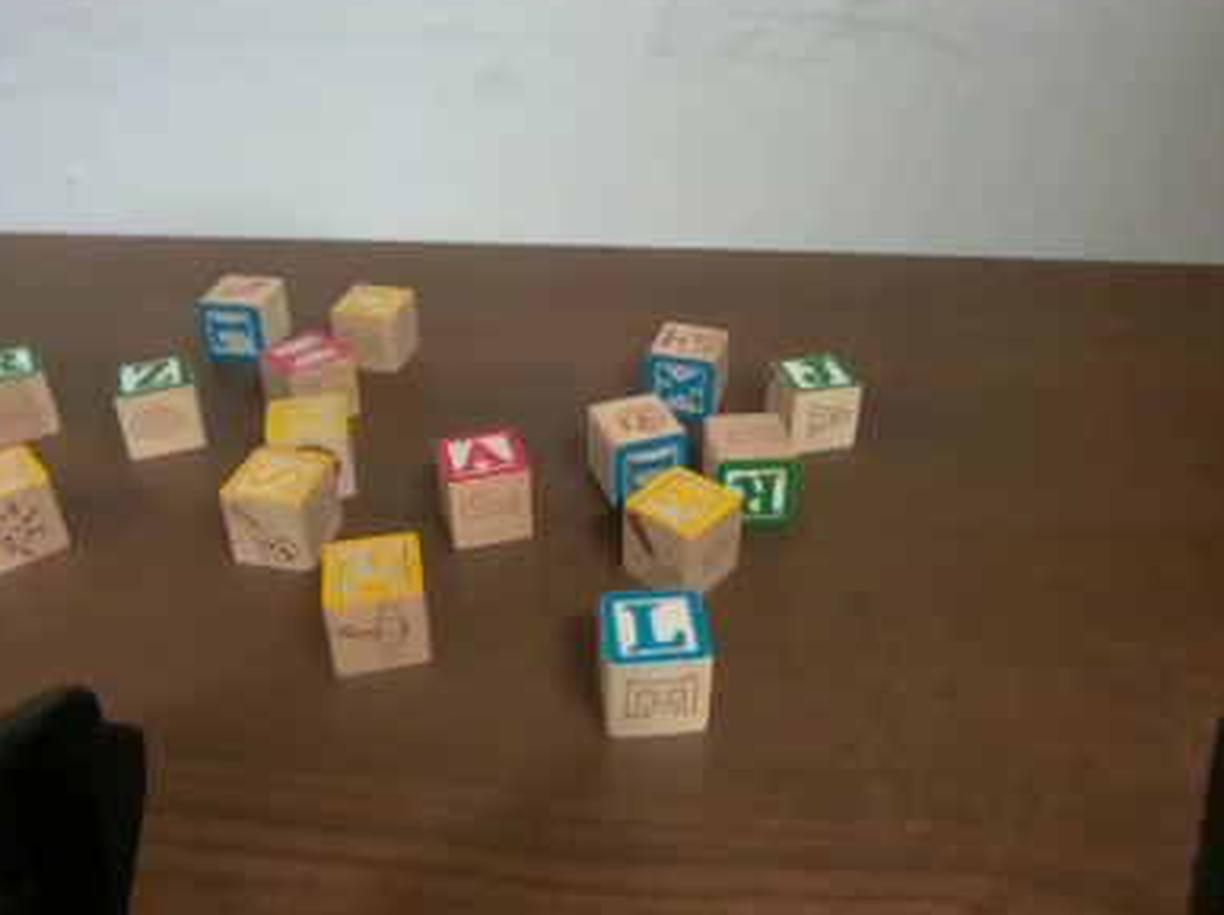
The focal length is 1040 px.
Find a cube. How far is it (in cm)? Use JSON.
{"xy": [650, 624], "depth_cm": 30.1}
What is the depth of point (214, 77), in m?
0.587
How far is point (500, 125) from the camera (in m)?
0.596
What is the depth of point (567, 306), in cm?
55.7
